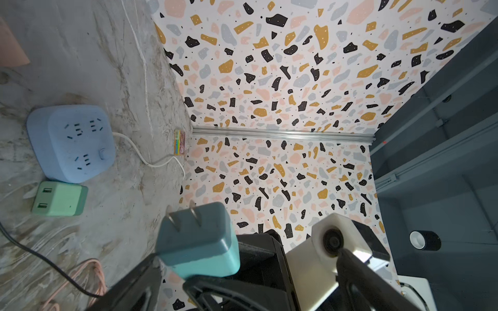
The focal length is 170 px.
hand lateral shift for the green charger plug @ x=61, y=198 (millimetres): left: 238
viewer distance to the green charger plug @ x=61, y=198 (millimetres): 224
